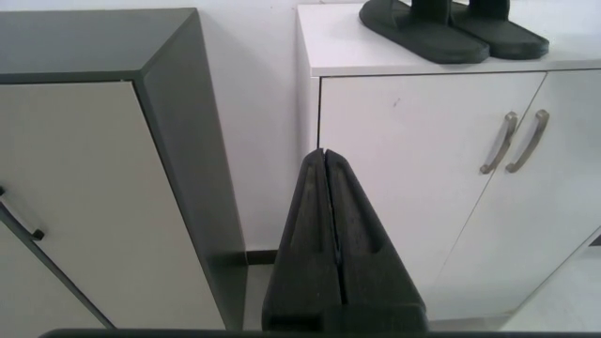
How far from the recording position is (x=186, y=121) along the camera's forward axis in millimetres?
410

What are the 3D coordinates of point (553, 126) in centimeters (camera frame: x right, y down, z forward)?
(29.3, -5.4, 35.3)

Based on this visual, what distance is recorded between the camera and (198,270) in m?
0.502

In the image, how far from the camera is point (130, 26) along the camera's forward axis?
396mm

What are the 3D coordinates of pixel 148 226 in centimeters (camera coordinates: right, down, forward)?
(-20.3, 7.3, 42.1)

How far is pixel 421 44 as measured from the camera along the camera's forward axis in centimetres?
30.4

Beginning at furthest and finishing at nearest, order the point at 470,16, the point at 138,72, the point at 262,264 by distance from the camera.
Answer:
the point at 262,264 → the point at 470,16 → the point at 138,72

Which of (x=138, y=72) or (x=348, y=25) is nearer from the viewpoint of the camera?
(x=138, y=72)

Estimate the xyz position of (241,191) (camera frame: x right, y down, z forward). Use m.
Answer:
(-0.134, 0.042, 0.739)

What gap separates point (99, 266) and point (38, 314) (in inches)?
9.64

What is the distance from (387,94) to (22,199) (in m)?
0.453

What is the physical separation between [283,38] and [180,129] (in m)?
0.243

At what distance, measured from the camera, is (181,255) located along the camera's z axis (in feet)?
1.544

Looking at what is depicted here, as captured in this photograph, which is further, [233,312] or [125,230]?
[233,312]

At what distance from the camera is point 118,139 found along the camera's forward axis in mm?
326

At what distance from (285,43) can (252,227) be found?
1.605 ft

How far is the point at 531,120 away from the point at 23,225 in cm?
64.9

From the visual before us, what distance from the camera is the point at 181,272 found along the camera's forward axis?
0.503 m

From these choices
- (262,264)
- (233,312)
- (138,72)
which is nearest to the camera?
(138,72)

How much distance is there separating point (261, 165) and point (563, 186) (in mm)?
522

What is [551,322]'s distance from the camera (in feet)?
2.720

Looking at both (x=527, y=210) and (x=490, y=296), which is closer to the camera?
(x=527, y=210)

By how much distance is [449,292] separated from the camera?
0.608 metres
